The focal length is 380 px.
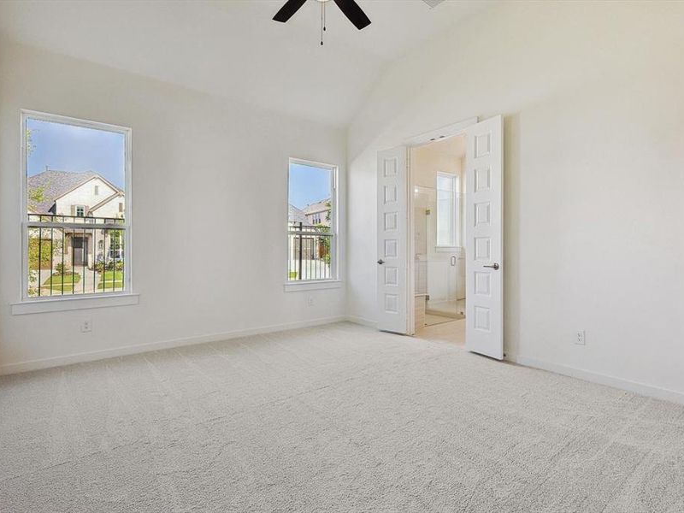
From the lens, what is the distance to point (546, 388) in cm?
302

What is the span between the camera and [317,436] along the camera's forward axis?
2.28m

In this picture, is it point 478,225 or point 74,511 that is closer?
point 74,511

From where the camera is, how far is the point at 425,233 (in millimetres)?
6424

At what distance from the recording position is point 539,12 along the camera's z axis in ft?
11.6

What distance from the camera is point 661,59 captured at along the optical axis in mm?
2793

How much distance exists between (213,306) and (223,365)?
112 cm

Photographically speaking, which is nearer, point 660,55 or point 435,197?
point 660,55

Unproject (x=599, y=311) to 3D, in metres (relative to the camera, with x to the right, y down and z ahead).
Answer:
(2.15, 0.46, 3.14)

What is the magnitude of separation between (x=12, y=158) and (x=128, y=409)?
2.52 meters

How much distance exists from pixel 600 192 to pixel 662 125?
0.61 metres

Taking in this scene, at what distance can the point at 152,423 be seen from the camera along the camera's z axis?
2.49m

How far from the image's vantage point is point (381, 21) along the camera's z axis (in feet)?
13.9

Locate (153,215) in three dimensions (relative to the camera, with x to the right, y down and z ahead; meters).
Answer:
(-2.03, -0.45, 4.21)

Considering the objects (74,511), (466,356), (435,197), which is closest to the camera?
(74,511)

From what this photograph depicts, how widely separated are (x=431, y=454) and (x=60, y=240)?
3.85 metres

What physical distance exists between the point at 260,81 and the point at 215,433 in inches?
155

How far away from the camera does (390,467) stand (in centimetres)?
195

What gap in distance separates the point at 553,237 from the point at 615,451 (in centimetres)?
192

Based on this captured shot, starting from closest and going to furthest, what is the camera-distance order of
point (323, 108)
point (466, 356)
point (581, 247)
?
point (581, 247)
point (466, 356)
point (323, 108)

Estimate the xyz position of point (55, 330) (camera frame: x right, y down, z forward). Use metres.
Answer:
(-2.69, 0.69, 3.70)

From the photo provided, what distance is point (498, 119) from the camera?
148 inches

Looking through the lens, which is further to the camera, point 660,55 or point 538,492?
point 660,55
